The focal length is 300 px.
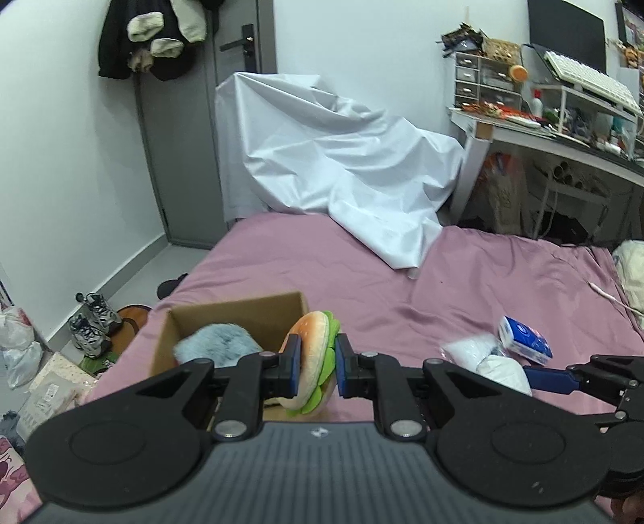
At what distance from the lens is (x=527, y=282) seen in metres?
0.412

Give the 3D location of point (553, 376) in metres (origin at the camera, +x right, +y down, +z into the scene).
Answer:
(0.173, 0.079, 0.160)

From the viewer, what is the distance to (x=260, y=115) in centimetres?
68.0

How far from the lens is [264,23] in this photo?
0.824 m

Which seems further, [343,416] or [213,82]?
[213,82]

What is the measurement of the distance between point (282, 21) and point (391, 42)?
404 millimetres

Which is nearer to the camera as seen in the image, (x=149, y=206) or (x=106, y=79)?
(x=106, y=79)

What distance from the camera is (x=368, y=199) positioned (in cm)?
67.4

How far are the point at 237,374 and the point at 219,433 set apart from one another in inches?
1.18

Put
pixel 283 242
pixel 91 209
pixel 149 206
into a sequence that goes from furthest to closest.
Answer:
pixel 149 206
pixel 91 209
pixel 283 242

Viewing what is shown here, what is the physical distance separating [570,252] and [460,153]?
1.138ft

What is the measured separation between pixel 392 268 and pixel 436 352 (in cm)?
18.2

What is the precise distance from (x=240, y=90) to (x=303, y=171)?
0.271 meters

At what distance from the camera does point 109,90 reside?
939mm

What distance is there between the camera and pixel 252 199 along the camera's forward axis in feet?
2.610

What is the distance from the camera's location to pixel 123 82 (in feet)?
3.277

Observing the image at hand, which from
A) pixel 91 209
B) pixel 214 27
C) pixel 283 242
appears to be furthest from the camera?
pixel 91 209

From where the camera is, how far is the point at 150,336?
383mm

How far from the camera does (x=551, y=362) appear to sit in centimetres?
28.5

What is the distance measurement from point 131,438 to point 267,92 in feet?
2.634

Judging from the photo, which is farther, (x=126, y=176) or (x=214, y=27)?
(x=126, y=176)

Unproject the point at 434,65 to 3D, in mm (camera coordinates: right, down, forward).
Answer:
(378, -664, 764)

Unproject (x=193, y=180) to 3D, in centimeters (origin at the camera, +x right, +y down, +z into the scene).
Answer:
(-60.1, -42.4, 131.0)
